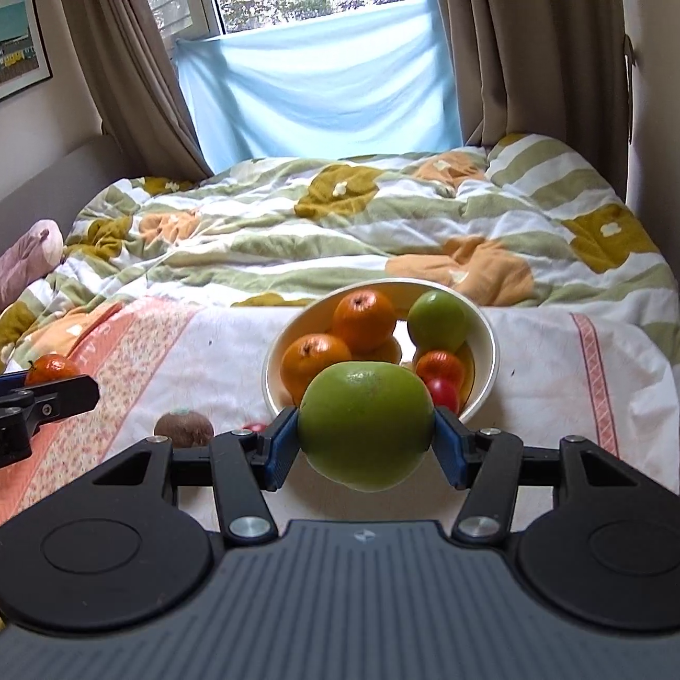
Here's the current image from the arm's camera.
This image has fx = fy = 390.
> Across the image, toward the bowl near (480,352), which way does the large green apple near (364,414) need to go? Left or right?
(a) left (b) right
(b) right
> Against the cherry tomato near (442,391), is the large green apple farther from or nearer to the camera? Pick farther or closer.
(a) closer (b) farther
(a) closer
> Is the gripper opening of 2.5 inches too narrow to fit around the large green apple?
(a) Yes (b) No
(b) No
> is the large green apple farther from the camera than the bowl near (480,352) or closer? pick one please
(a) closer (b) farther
(a) closer
